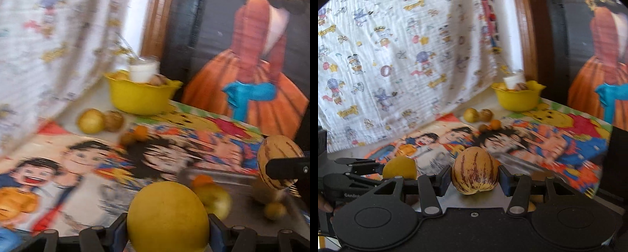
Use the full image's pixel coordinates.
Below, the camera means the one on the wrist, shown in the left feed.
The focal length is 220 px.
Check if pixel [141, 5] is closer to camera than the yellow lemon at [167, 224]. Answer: no
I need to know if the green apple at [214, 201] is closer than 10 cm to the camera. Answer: no
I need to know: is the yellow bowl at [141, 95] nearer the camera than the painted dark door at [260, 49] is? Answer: yes
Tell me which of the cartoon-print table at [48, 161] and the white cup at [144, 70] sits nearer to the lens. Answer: That would be the cartoon-print table.
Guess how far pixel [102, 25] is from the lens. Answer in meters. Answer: Its depth is about 0.464 m.
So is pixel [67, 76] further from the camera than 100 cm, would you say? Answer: no
